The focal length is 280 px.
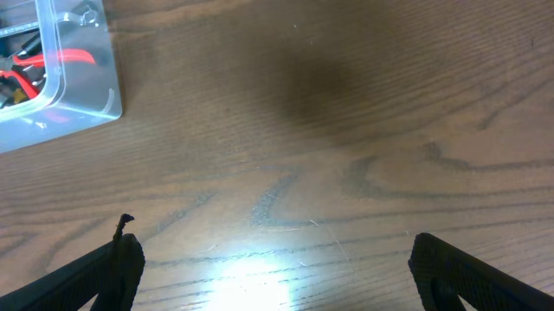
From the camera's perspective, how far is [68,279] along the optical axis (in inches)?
2.48

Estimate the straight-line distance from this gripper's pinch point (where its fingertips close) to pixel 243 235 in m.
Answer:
0.183

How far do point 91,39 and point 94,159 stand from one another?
0.118 m

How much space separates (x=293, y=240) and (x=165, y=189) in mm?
136

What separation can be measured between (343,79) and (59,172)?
309mm

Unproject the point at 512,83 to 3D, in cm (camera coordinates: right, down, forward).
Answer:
(22.2, -6.6, 25.9)

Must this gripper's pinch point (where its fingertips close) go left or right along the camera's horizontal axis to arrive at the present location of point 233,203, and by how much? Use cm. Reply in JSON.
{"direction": "left", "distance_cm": 4.0}

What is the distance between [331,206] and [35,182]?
0.309 meters

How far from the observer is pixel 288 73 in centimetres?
28.0

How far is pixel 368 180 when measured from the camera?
0.264 metres

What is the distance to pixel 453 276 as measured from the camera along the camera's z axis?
0.245 ft

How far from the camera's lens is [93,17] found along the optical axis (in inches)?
10.79

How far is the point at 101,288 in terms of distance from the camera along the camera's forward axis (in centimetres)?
7.5

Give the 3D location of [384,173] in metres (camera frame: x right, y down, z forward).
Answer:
(0.104, 0.018, 0.263)

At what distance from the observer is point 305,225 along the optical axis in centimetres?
26.6

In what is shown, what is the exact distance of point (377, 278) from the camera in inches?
10.07

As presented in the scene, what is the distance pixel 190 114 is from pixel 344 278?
0.218 m

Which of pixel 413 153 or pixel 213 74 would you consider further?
pixel 213 74

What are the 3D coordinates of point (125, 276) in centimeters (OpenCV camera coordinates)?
(-4.6, 3.7, 8.5)

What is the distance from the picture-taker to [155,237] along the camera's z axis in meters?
0.278

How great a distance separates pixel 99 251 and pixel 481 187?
0.973 ft

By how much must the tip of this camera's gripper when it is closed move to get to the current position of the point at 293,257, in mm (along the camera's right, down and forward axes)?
(18, 62, 169)

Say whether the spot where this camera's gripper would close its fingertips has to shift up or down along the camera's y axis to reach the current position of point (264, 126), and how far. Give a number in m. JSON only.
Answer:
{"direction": "up", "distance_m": 0.062}

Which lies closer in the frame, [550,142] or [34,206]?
[550,142]
